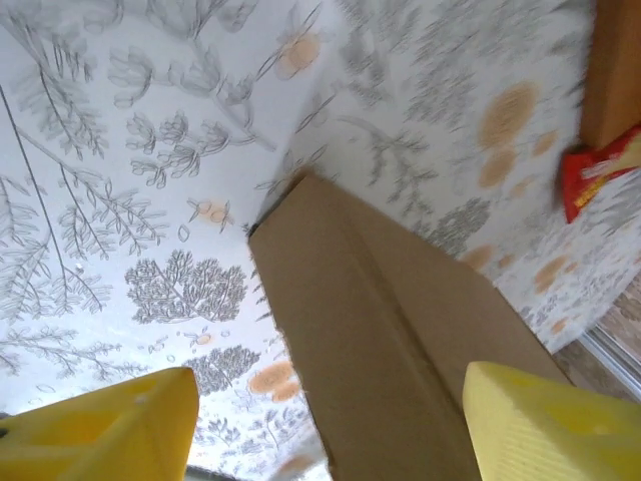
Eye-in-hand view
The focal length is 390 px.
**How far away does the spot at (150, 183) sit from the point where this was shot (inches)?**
Approximately 6 inches.

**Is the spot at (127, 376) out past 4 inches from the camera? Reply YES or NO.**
YES

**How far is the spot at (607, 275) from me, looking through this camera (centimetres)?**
It's about 59 centimetres away.

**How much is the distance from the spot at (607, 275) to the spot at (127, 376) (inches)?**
That's roughly 26 inches.

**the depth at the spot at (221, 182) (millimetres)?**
168 millimetres or so.

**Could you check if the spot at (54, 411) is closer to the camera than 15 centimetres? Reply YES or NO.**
YES

